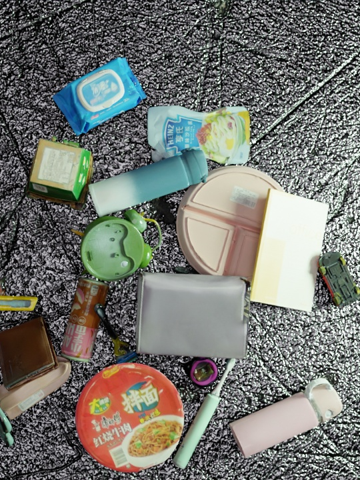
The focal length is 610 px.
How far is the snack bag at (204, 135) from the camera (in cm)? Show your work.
Edge pixels: (147, 133), (249, 135)
Real size across the line of sight ≈ 19.3 cm
Size in the image = sqrt((249 - 147)^2 + (135 - 133)^2) = 102 px
Distance from the camera = focal length * real size / size in the image = 610 * 19.3 / 102 = 115.4 cm
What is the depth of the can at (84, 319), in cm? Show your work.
Edge pixels: (94, 279), (73, 360)
Real size across the line of sight ≈ 15.2 cm
Size in the image = sqrt((94 - 73)^2 + (360 - 279)^2) = 84 px
Distance from the camera = focal length * real size / size in the image = 610 * 15.2 / 84 = 110.4 cm
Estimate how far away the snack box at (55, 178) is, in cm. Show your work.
Edge pixels: (70, 142), (54, 202)
Real size across the line of sight ≈ 11.2 cm
Size in the image = sqrt((70 - 54)^2 + (202 - 142)^2) = 62 px
Distance from the camera = focal length * real size / size in the image = 610 * 11.2 / 62 = 110.2 cm
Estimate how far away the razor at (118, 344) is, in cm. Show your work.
Edge pixels: (94, 306), (133, 361)
Real size across the line of sight ≈ 12.2 cm
Size in the image = sqrt((133 - 94)^2 + (361 - 306)^2) = 67 px
Distance from the camera = focal length * real size / size in the image = 610 * 12.2 / 67 = 111.1 cm
